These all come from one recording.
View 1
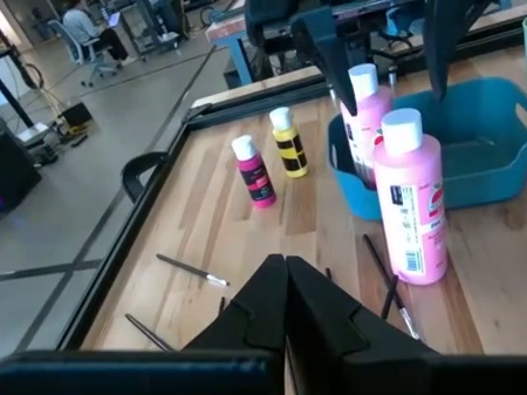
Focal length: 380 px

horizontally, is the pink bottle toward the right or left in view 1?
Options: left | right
right
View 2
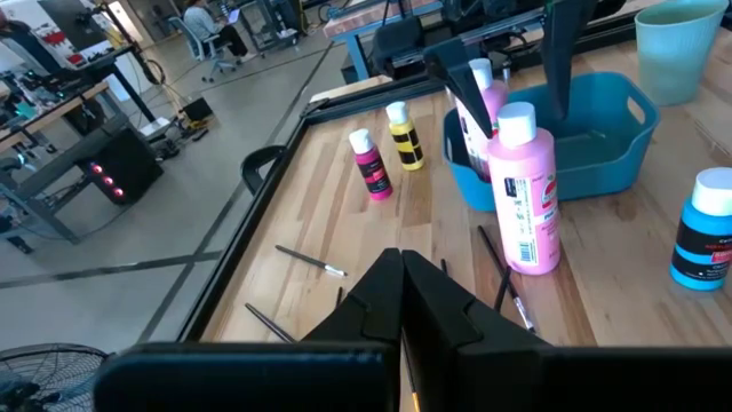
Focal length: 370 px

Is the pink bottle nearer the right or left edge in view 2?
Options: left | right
right
